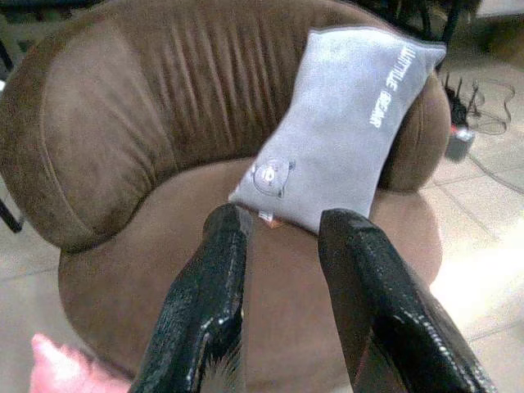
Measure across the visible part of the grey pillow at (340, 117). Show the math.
Real size ≈ 40.2 cm
Endpoints: (291, 221), (382, 30)
Apparent size = √((382 - 291)² + (221 - 30)²) = 212 px
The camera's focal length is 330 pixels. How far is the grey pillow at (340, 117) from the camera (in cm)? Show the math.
Distance from the camera = focal length × real size / apparent size = 330 × 40.2 / 212 = 62.6 cm
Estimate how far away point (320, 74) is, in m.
0.63
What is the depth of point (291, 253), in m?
0.57
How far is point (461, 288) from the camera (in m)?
0.94
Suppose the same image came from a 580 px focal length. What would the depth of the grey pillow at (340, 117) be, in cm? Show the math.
Distance from the camera = focal length × real size / apparent size = 580 × 40.2 / 212 = 110.0 cm
